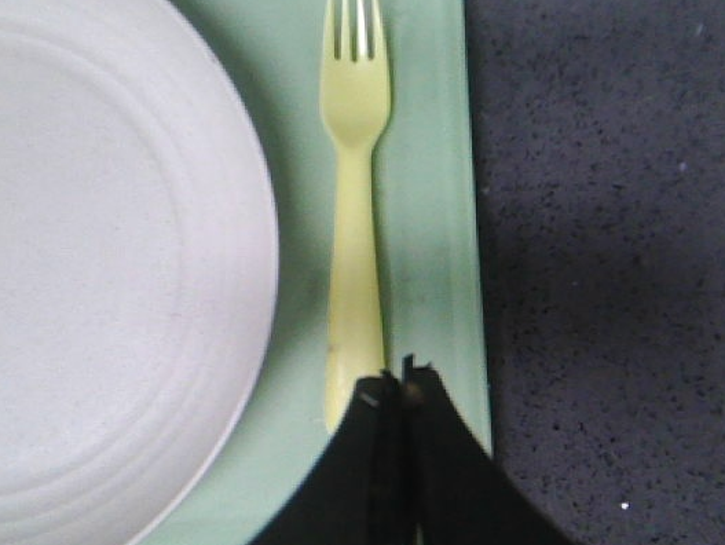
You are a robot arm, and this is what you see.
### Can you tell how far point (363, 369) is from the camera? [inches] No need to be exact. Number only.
9

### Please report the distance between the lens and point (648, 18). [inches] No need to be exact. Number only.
10

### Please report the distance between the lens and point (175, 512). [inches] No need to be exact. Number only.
10

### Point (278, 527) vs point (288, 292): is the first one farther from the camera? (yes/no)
No.

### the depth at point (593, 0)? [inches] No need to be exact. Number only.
10

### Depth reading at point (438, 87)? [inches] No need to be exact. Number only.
10

